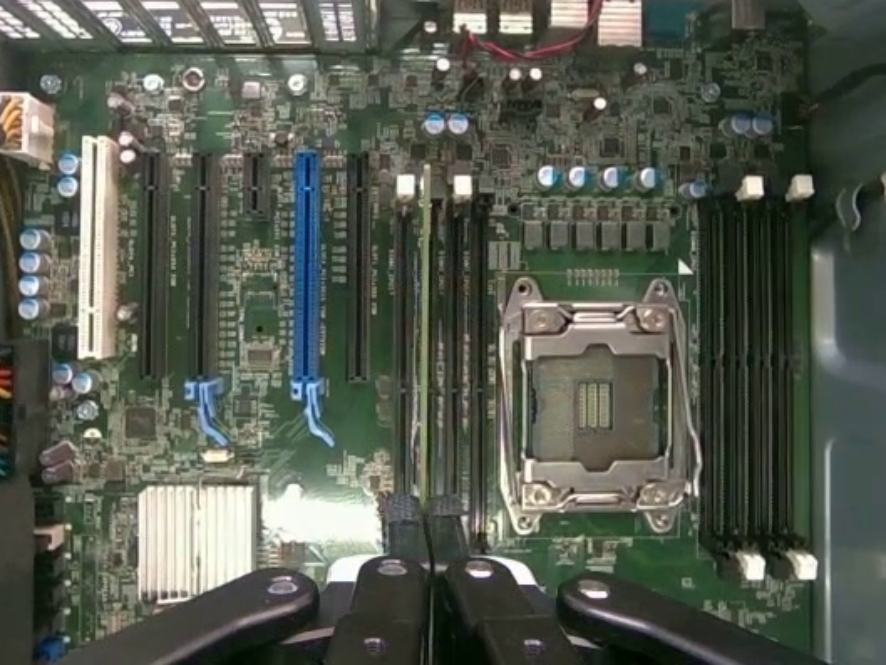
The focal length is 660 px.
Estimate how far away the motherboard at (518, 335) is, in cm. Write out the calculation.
Actual span ≈ 31.0 cm
Opposite edges: (51, 340), (807, 332)
Span in pixels = √((807 − 51)² + (340 − 332)²) = 756 px
Distance = focal length × actual span ÷ span in pixels = 660 × 31.0 ÷ 756 = 27.1 cm
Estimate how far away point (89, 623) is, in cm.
26.3
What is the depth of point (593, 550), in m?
0.269
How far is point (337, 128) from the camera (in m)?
0.272
